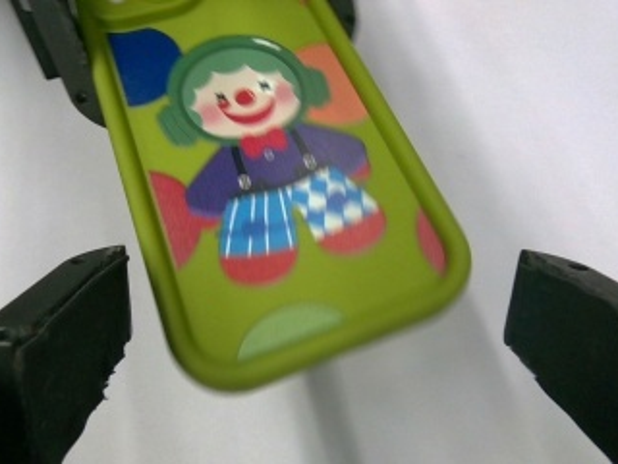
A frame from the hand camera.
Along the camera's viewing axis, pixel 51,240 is 0.19 metres out.
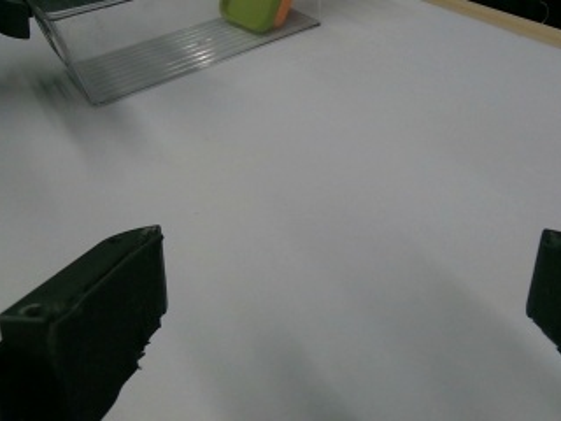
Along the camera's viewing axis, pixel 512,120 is 0.27 metres out.
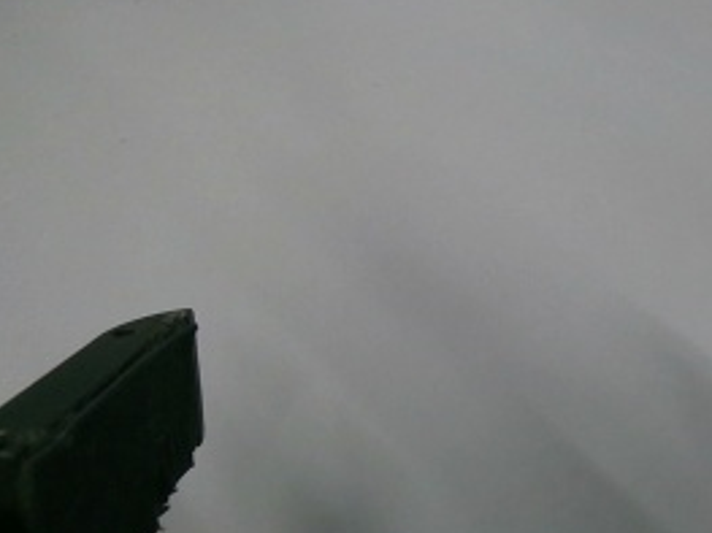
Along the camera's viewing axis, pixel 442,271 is 0.15 metres out.
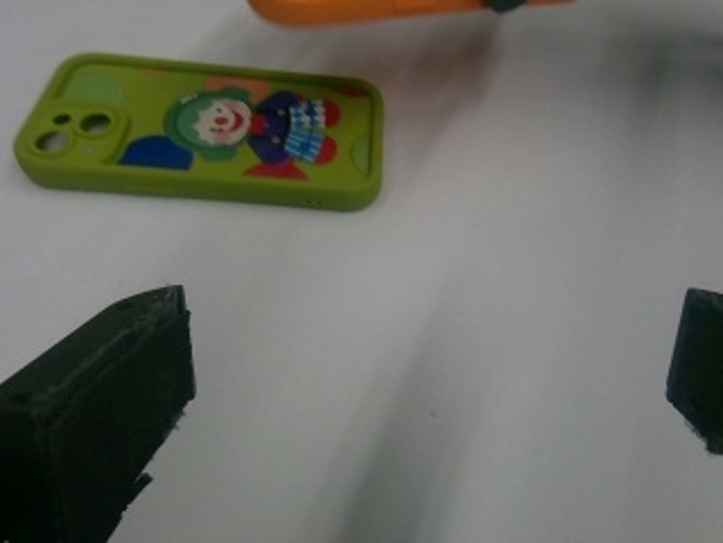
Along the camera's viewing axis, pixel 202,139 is 0.21 metres out.
